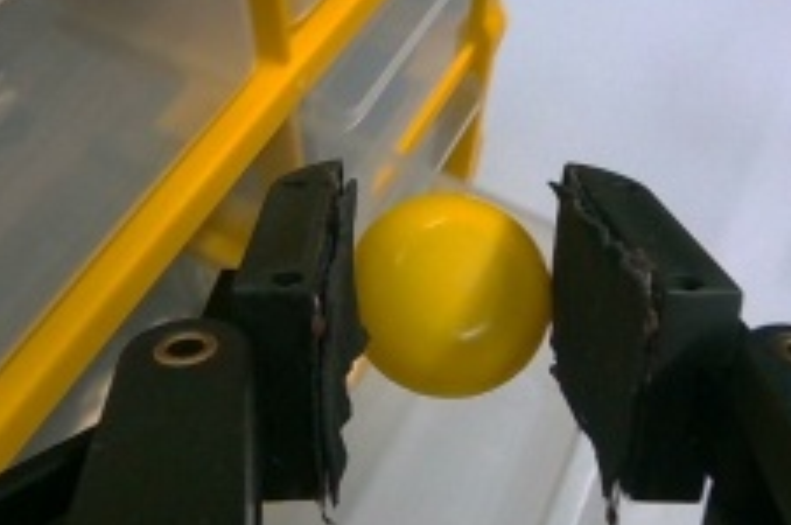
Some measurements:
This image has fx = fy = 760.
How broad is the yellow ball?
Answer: Roughly 0.9 inches.
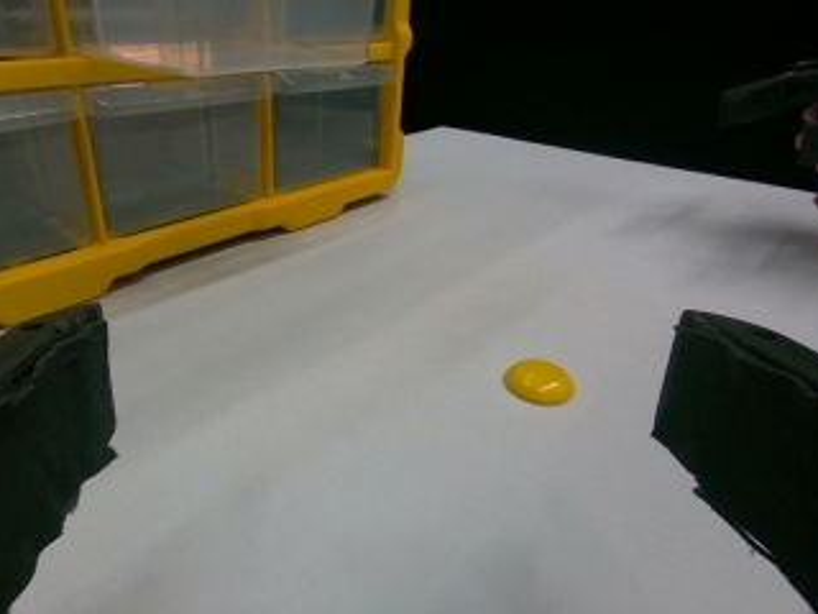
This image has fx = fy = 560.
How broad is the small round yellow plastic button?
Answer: Roughly 1.1 inches.
